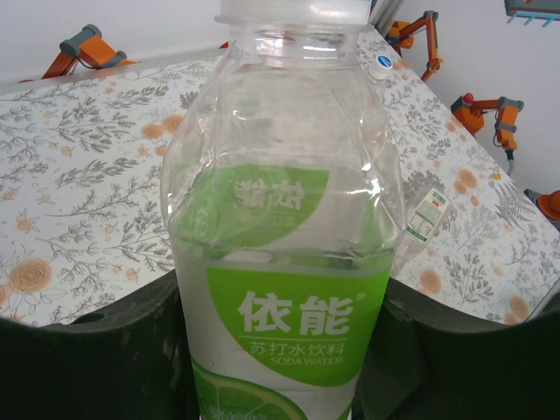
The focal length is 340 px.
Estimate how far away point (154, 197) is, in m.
0.482
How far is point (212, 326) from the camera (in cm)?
8.4
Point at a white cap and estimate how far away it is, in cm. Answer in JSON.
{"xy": [380, 69], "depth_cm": 52.5}
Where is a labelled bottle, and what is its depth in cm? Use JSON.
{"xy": [246, 200], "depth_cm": 7.6}
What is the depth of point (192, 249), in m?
0.076
